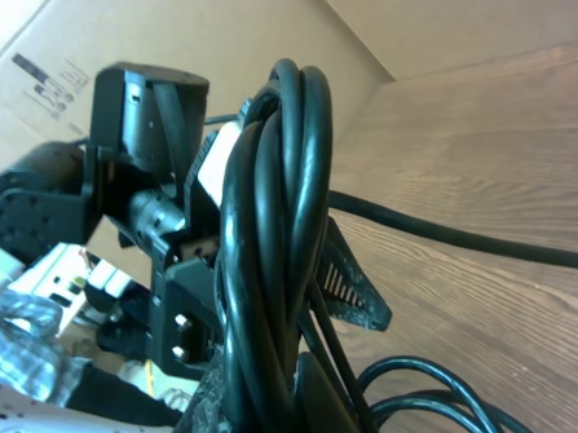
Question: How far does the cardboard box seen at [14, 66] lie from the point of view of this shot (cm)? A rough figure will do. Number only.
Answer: 83

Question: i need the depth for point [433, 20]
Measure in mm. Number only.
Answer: 772

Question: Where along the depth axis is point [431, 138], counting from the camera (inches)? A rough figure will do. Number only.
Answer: 30

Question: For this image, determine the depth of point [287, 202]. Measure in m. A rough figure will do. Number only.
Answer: 0.08

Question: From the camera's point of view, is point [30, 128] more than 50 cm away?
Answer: yes

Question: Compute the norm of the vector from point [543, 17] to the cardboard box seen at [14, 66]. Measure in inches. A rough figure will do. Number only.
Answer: 38

